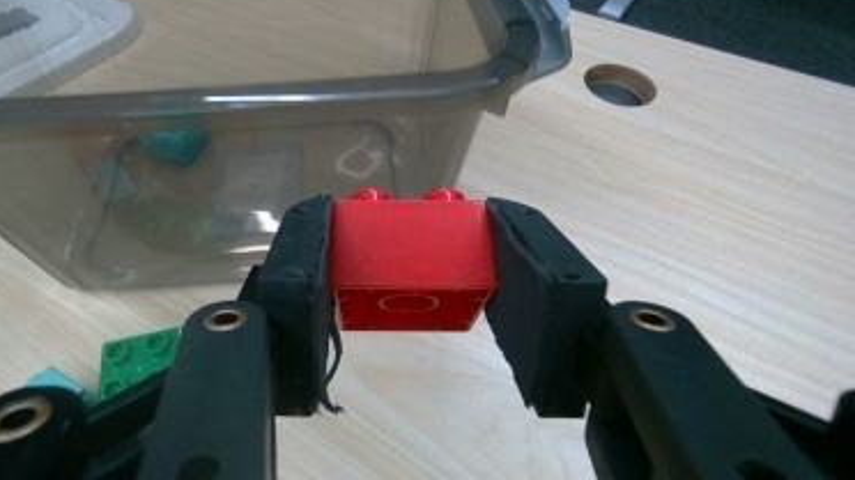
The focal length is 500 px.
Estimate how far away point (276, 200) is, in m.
0.197
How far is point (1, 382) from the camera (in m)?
0.221
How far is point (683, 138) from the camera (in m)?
0.323
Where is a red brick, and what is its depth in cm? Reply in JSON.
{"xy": [410, 262], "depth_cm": 9.5}
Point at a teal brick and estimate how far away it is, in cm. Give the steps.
Position in the image: (171, 148)
Endpoints: (139, 148), (203, 148)
Size in pixels = 203 − 139 = 64 px
True size ≈ 2.1 cm
Distance from the camera = focal length × true size ÷ size in pixels = 500 × 2.1 ÷ 64 = 16.4 cm
